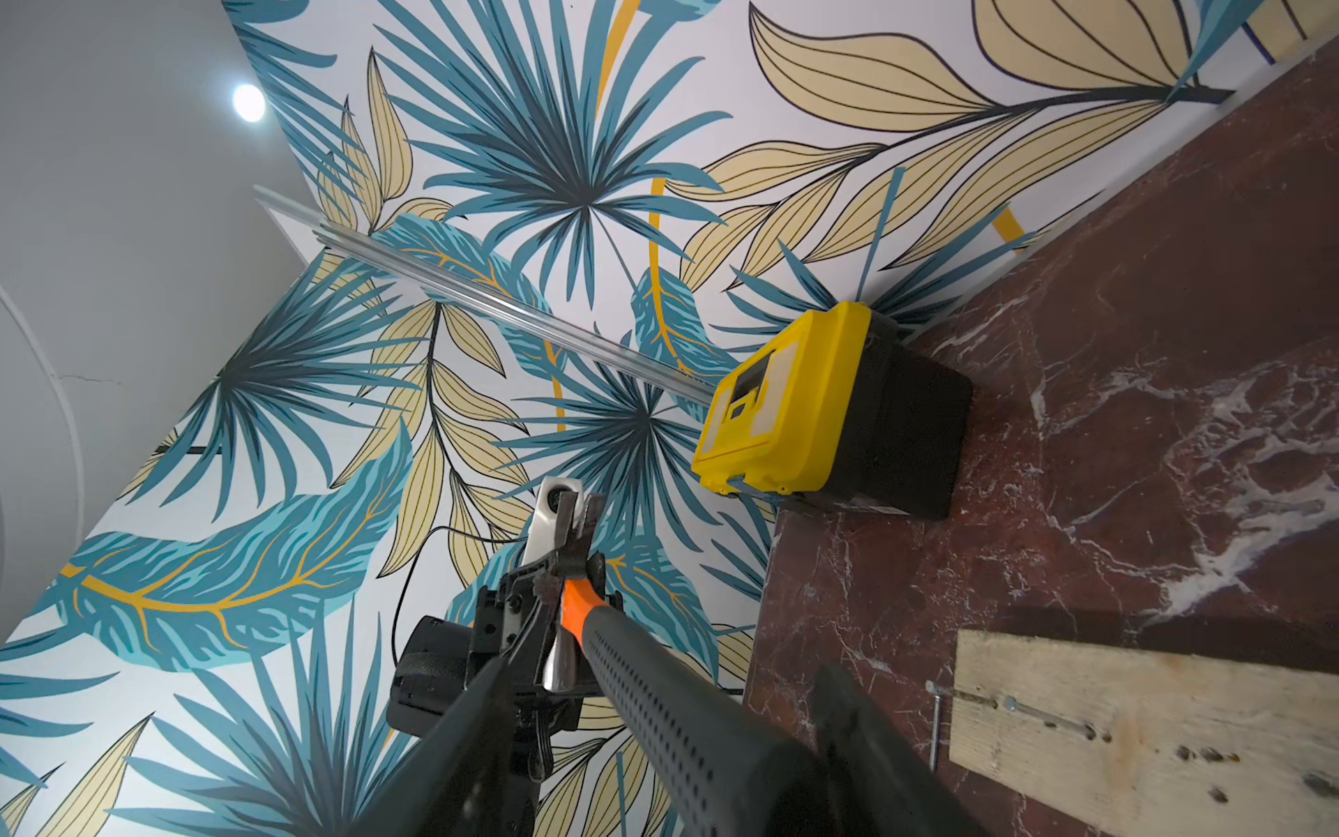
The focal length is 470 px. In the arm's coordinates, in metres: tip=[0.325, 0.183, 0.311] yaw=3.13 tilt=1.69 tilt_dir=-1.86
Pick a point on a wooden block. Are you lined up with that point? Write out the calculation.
Wooden block: at (1215, 759)
Where the gripper would land if lowered vertically: (697, 696)
Error right in the image ≈ 0.001 m
Error up in the image ≈ 0.091 m, after correcting for the viewing angle (in raw pixels, the point is below the landing spot)
Image right, in the arm's axes = (cos(yaw), sin(yaw)) = (cos(3.13), sin(3.13)) = (-1.000, 0.012)
Image up, in the arm's axes = (-sin(yaw), cos(yaw)) = (-0.012, -1.000)
Move = error right · image right + error up · image up = 0.001 · (-1.000, 0.012) + 0.091 · (-0.012, -1.000) = (-0.002, -0.091) m
New position = tip + move = (0.325, 0.183) + (-0.002, -0.091) = (0.323, 0.092) m
Length of the move = √((-0.002)² + (-0.091)²) = 0.091 m
Lined up (within 0.02 m)? 0.091 ≥ 0.02, so no
